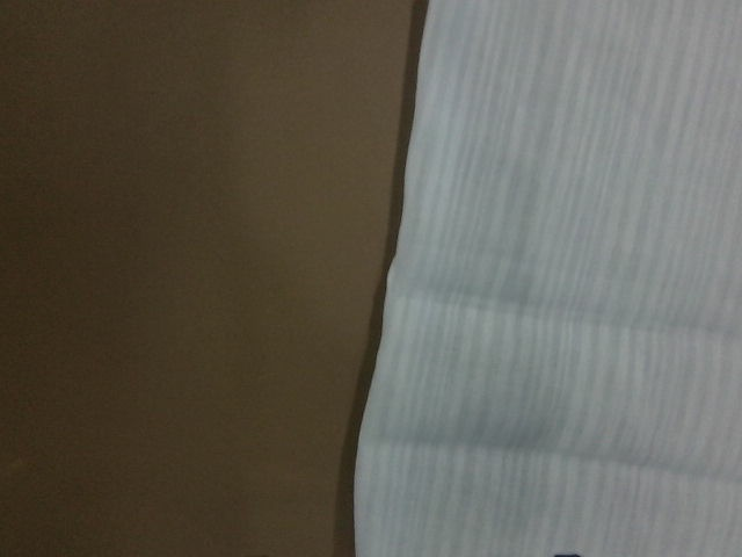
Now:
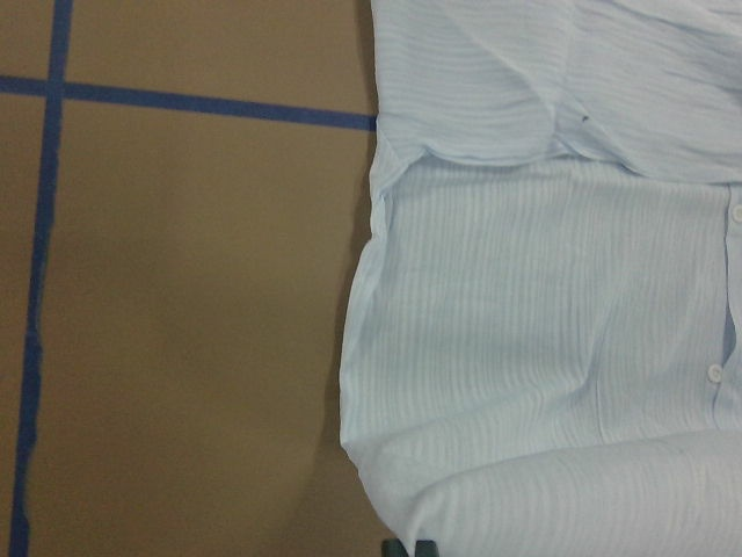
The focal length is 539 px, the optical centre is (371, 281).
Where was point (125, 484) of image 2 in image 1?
out of view
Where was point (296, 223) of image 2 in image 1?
out of view
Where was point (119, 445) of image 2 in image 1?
out of view
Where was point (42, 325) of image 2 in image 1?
out of view
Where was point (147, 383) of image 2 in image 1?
out of view
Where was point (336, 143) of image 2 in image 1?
out of view
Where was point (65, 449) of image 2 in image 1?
out of view
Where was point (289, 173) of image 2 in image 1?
out of view
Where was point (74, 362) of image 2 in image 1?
out of view
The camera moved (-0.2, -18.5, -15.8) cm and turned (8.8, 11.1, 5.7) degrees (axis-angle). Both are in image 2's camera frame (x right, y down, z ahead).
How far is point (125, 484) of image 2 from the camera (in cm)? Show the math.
In image 1: out of view, so can't triangulate
Estimated depth ≈ 30.6 cm
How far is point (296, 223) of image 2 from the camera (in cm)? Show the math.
In image 1: out of view, so can't triangulate
Estimated depth ≈ 33.7 cm
